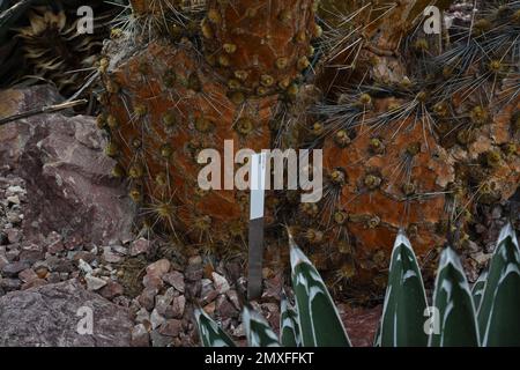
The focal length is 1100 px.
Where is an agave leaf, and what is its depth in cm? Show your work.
Pixel: (403, 300)
Endpoints: (403, 235), (403, 346)
Size in pixels = 346 - 235 = 111 px
Real size ≈ 10.3 cm
Depth = focal length * real size / size in pixels = 1100 * 10.3 / 111 = 102.1 cm
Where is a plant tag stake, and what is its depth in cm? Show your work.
Pixel: (257, 224)
Endpoints: (254, 298), (259, 154)
Size in pixels = sqrt((259 - 254)^2 + (298 - 154)^2) = 144 px
Real size ≈ 17.0 cm
Depth = focal length * real size / size in pixels = 1100 * 17.0 / 144 = 129.9 cm
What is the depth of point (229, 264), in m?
1.43
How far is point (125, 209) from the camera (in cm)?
150.7
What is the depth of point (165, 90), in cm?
134.0
